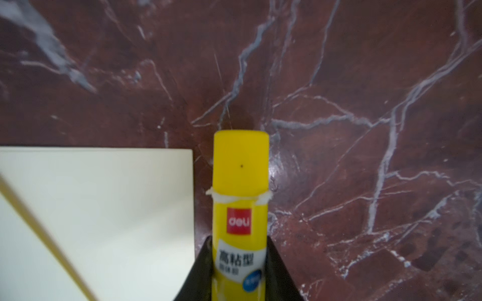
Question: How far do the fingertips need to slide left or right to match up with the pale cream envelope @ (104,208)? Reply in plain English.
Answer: 72 mm left.

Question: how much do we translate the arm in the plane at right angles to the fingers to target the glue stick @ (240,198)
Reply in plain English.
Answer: Move 1 mm right and 41 mm up to align with the glue stick @ (240,198).

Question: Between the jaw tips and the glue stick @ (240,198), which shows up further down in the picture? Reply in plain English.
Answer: In the picture, the jaw tips appear further down.

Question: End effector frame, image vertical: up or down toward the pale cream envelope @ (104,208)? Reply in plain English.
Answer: The gripper should go up.

